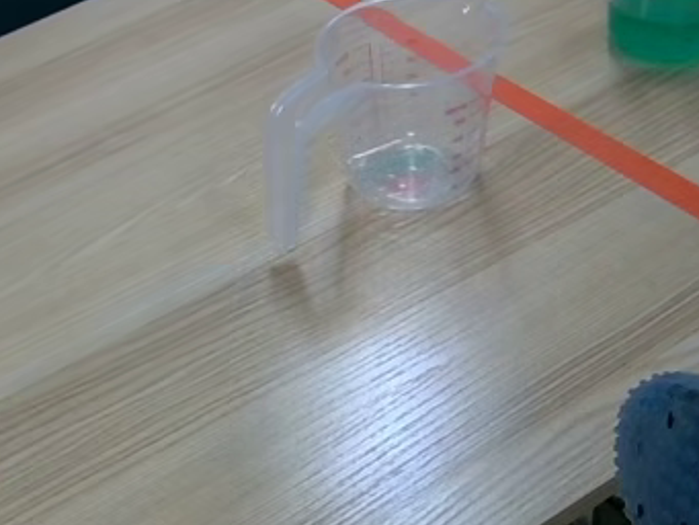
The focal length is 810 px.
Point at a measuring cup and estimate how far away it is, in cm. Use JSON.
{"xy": [431, 101], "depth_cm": 37.9}
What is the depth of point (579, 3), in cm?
54.2
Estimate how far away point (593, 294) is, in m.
0.380
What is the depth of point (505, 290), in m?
0.392
